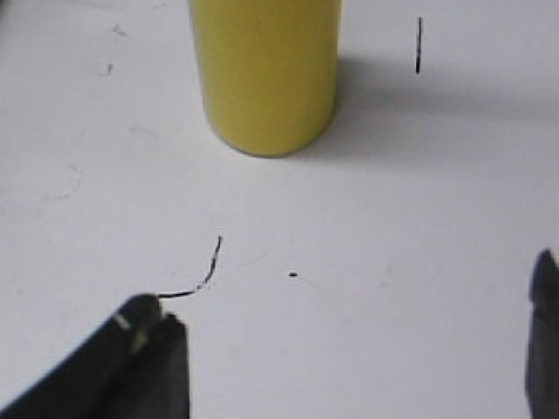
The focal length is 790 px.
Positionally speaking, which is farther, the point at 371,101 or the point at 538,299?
the point at 371,101

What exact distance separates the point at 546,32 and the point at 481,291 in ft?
0.515

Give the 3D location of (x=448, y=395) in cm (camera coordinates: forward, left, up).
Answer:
(31.9, -6.7, -7.3)

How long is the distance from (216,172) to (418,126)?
10.0 centimetres

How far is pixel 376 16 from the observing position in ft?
1.360

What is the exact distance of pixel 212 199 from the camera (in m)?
0.362

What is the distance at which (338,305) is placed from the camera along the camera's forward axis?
0.338 meters

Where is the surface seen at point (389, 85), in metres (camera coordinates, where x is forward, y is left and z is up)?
(0.392, -0.055, 0.062)

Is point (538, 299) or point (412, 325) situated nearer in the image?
point (538, 299)

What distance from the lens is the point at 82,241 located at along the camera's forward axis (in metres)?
0.353

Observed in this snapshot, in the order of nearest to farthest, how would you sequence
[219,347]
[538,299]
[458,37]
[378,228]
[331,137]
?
[538,299], [219,347], [378,228], [331,137], [458,37]

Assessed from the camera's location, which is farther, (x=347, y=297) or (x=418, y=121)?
(x=418, y=121)

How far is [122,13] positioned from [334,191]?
153mm

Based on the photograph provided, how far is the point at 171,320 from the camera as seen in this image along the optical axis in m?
0.110

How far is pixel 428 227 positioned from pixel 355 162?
0.151 feet

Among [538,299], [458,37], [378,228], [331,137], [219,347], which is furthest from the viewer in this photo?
[458,37]

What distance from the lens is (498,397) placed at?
1.044 ft

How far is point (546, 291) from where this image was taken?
10.6 centimetres

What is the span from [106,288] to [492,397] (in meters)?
0.163

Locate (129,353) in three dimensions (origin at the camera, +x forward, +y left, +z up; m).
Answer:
(0.095, 0.017, -0.016)

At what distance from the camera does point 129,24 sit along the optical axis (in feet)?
1.351

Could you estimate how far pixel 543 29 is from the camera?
1.344ft

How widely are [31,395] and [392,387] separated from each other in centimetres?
24.8
